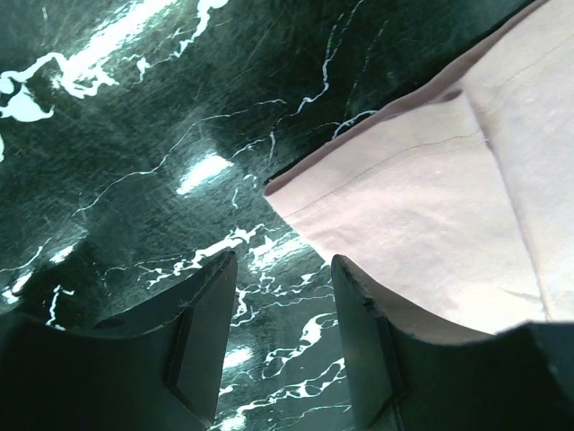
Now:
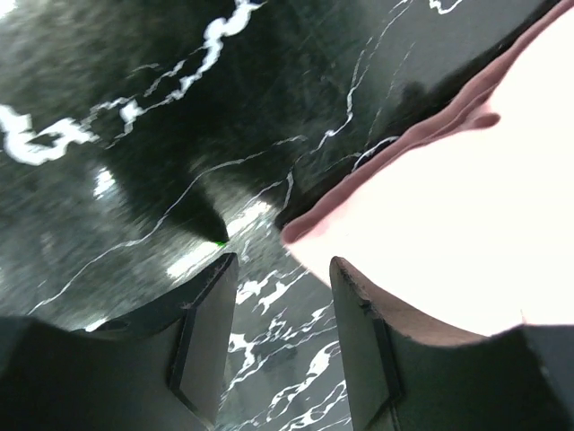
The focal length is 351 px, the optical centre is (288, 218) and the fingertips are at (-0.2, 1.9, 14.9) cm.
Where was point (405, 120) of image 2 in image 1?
[383, 96]
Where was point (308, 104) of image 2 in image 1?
[286, 71]
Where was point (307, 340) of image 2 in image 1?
[297, 303]
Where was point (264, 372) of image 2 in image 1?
[256, 324]
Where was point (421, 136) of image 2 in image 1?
[395, 111]
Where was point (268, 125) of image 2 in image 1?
[251, 86]
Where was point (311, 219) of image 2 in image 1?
[292, 178]
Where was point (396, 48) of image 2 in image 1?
[368, 25]
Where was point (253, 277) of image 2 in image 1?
[242, 226]
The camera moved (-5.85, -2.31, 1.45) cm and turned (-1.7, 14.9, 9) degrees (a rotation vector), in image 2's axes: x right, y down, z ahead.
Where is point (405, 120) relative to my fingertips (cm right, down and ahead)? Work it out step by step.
In image 1: (383, 96)
Lens distortion: small
Without the rotation = (383, 96) rotated by (1.7, -14.9, -9) degrees = (270, 82)
Disparity in x = 270 - 405 = -135 px
Pixels from centre = 270 - 288 = -18 px
Depth = (focal length * move right - pixels from centre * move ahead) / disparity = (351 * (-5.85) - (-18) * 1.45) / (-135) = (-2053.35 - (-26.1)) / (-135) = -2027.25 / (-135) = 15.0 cm
Right of the camera = (x - centre x) * depth / focal length = (405 - 288) * 15.0 / 351 = 5.0 cm
Down from the camera = (y - centre y) * depth / focal length = (120 - 218) * 15.0 / 351 = -4.2 cm
From the fingertips = (right, down, depth) - fingertips = (5.0, -4.2, 15.0) - (-0.2, 1.9, 14.9) = (5.2, -6.1, 0.1) cm
Between the fingers? no
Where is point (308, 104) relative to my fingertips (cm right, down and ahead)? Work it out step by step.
In image 1: (286, 71)
Lens distortion: small
Without the rotation = (286, 71) rotated by (1.7, -14.9, -9) degrees = (166, 61)
Disparity in x = 166 - 308 = -142 px
Pixels from centre = 166 - 288 = -122 px
Depth = (focal length * move right - pixels from centre * move ahead) / disparity = (351 * (-5.85) - (-122) * 1.45) / (-142) = (-2053.35 - (-176.9)) / (-142) = -1876.45 / (-142) = 13.2 cm
Right of the camera = (x - centre x) * depth / focal length = (308 - 288) * 13.2 / 351 = 0.8 cm
Down from the camera = (y - centre y) * depth / focal length = (104 - 218) * 13.2 / 351 = -4.3 cm
From the fingertips = (right, down, depth) - fingertips = (0.8, -4.3, 13.2) - (-0.2, 1.9, 14.9) = (1.0, -6.2, -1.7) cm
Between the fingers? no
